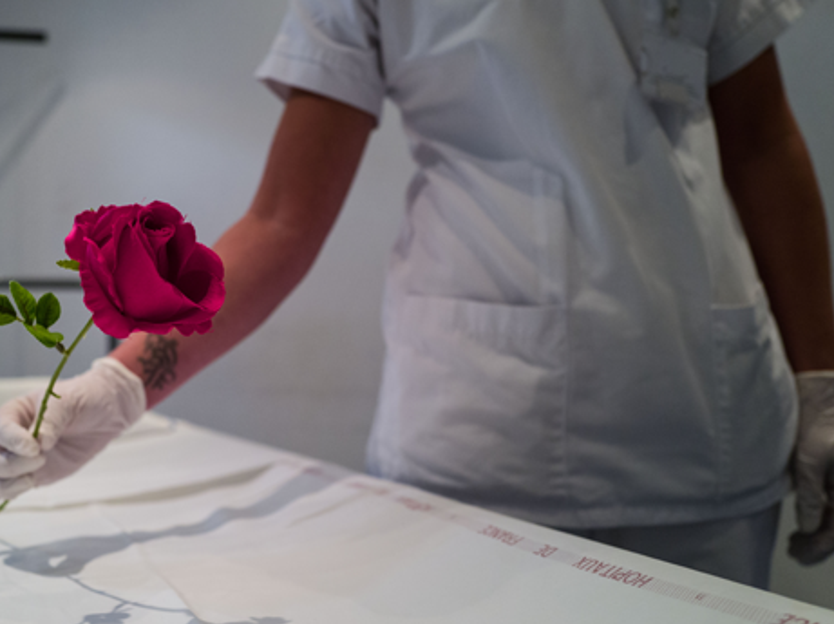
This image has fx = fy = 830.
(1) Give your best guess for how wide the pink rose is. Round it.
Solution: ~9 cm
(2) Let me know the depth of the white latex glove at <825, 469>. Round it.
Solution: ~90 cm
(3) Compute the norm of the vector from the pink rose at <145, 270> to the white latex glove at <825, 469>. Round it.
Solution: ~83 cm
